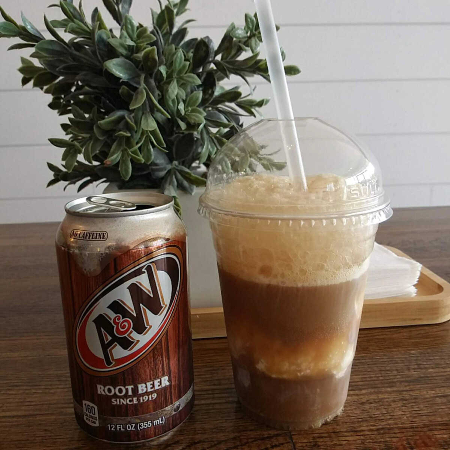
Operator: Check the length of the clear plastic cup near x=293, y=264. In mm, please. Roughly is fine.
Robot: Probably 157 mm.
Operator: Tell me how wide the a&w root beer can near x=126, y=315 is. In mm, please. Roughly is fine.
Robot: 60 mm or so.
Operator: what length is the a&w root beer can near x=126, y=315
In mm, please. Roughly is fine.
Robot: Approximately 120 mm.
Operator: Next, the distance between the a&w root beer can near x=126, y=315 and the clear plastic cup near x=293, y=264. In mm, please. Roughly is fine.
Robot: It's about 84 mm.
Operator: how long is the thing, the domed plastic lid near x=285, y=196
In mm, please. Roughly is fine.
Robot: 91 mm, roughly.
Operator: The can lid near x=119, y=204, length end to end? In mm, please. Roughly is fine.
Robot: Maybe 55 mm.
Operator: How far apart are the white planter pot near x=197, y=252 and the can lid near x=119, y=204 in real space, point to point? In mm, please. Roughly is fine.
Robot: I'd say 112 mm.
